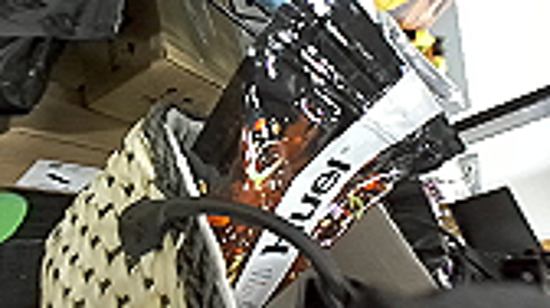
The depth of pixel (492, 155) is 2.51 m.
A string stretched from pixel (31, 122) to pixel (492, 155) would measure 3.09 m.
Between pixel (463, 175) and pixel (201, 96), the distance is 2.77 m.
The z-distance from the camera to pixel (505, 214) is 1.80 m.
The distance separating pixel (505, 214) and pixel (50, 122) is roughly 2.27 m.
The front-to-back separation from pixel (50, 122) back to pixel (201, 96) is 0.11 m.
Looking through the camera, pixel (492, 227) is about 1.82 m away.
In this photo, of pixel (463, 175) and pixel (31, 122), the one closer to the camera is pixel (31, 122).
